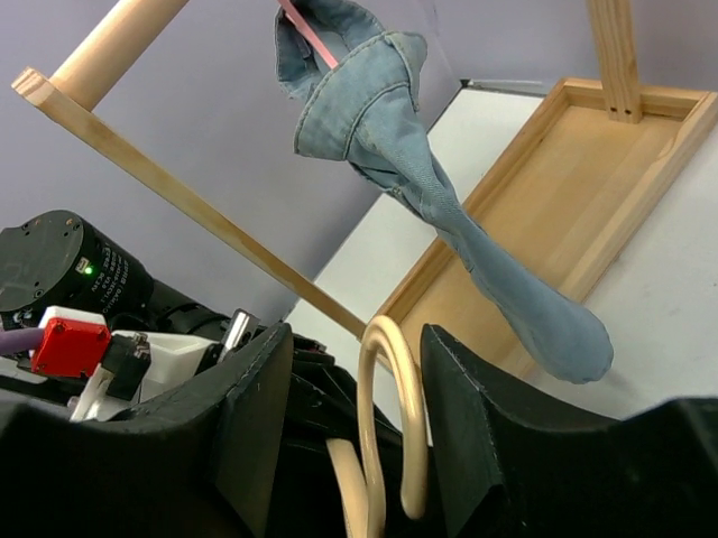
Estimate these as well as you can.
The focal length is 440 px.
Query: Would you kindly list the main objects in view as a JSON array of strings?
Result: ["gripper fingers", "curved tan hook", "denim item", "pink strip", "wooden rack", "red connector-like part", "cylindrical robot part"]
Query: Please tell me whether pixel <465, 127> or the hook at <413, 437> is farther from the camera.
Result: pixel <465, 127>
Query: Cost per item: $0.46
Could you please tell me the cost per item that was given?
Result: The cost given is $0.46 per item.
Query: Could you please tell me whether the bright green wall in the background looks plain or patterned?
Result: The wall is actually a greyish lavender rather than bright green, and it looks plain.
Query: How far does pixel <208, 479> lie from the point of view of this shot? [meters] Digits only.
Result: 0.065
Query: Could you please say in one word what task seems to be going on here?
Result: Hanging
